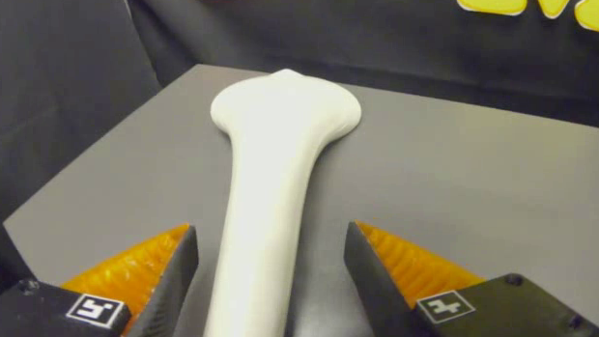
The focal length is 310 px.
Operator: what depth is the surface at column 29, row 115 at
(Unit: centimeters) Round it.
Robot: ~55 centimeters.
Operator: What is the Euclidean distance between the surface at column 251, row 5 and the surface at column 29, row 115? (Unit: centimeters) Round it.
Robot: ~64 centimeters.
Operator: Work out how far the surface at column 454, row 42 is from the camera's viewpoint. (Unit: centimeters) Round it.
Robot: ~45 centimeters.
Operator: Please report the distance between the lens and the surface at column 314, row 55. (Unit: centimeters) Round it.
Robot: ~60 centimeters.
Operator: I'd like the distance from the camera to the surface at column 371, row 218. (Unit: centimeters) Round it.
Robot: ~16 centimeters.
